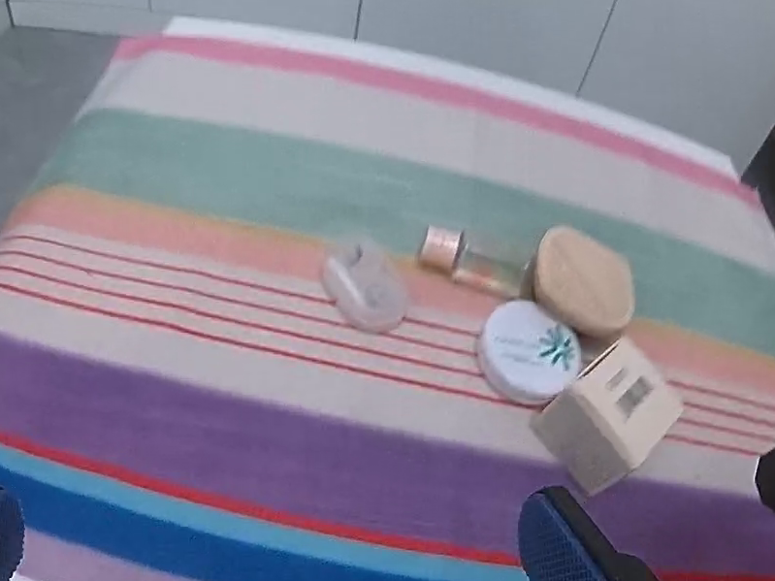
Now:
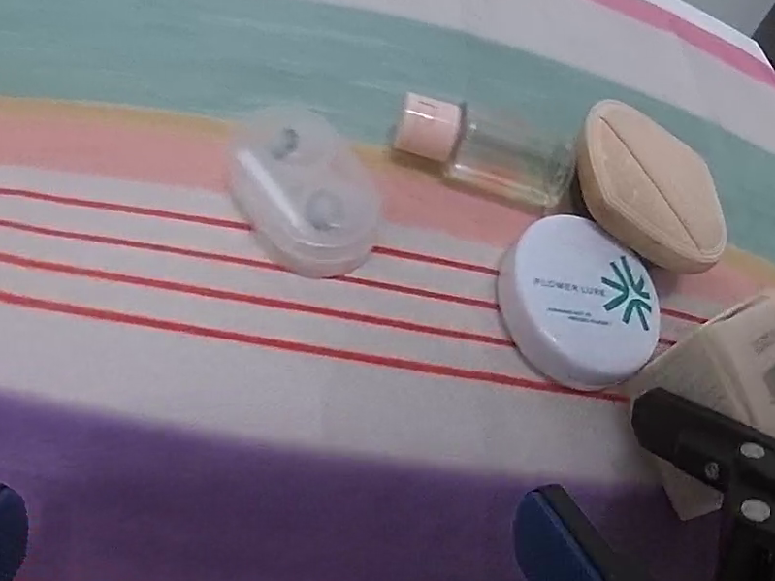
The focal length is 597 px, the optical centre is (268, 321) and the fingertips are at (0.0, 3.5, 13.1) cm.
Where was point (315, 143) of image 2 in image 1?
[372, 255]
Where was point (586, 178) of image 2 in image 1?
[535, 278]
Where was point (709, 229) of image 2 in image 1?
[617, 308]
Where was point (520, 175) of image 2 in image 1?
[498, 276]
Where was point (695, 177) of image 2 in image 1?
[615, 274]
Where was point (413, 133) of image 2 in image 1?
[430, 251]
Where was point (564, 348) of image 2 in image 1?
[511, 378]
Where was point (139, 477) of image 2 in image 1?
[265, 432]
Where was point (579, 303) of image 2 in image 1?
[522, 352]
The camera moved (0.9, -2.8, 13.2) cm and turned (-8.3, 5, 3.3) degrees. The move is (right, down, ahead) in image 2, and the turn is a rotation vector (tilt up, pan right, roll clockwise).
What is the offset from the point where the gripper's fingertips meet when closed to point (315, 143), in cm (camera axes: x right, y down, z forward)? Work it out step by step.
In image 1: (372, 255)
Lens distortion: too large to triangulate
Depth by eye ≈ 18.1 cm
Right of the camera ≈ 1.5 cm
Down from the camera ≈ -5.6 cm
From the fingertips = (right, down, depth) - fingertips = (1.5, -5.6, 18.1) - (0.0, 3.5, 13.1) = (1.5, -9.1, 5.0) cm
Between the fingers? no
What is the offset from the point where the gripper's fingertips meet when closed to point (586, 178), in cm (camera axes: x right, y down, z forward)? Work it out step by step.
In image 1: (535, 278)
Lens distortion: too large to triangulate
Depth by eye ≈ 17.2 cm
Right of the camera ≈ 10.4 cm
Down from the camera ≈ -4.7 cm
From the fingertips = (right, down, depth) - fingertips = (10.4, -4.7, 17.2) - (0.0, 3.5, 13.1) = (10.4, -8.2, 4.1) cm
Between the fingers? no
